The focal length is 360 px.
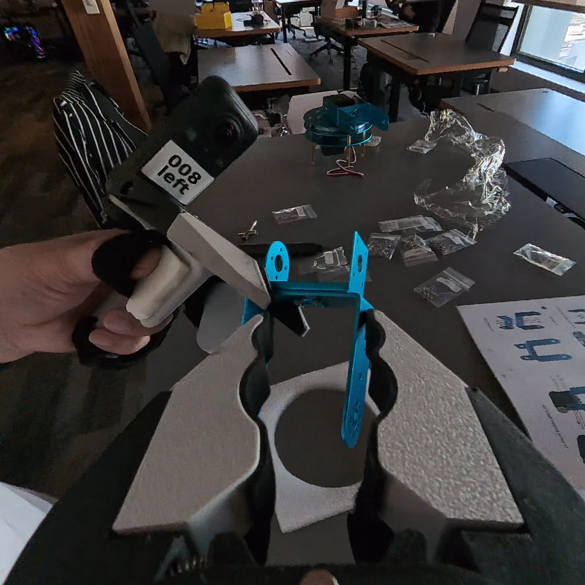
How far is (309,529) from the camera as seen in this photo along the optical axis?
229 millimetres

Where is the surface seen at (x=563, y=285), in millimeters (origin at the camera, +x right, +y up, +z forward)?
(319, 6, 398)

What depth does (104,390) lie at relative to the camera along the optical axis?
1.642m

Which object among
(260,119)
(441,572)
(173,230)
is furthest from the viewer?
(260,119)

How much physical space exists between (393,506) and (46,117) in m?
5.901

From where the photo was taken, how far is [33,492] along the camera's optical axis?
27.4 cm

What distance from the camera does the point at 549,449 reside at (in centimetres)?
24.5

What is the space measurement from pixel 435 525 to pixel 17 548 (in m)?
0.248

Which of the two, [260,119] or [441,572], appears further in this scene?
[260,119]

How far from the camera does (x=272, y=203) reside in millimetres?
604

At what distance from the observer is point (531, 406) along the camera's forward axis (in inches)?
10.78

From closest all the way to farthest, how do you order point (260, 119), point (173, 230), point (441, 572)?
1. point (441, 572)
2. point (173, 230)
3. point (260, 119)

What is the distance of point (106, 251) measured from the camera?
0.193 meters

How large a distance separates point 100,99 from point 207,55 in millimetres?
1854

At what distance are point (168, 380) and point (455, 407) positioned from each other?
31.3 centimetres

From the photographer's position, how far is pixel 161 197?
190mm

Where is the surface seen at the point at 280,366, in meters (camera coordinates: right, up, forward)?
(-0.011, -0.075, 0.346)

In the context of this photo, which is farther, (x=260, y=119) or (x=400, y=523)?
(x=260, y=119)

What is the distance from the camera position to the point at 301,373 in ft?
1.102

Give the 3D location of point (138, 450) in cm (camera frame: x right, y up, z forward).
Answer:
(-3.3, -3.4, 7.6)

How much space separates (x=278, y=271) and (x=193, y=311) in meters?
0.077

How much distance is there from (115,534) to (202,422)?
0.090ft
